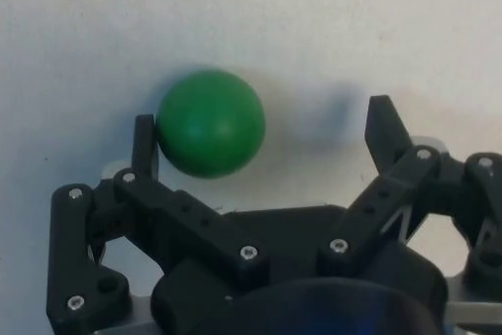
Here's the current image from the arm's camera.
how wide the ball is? about 42 millimeters
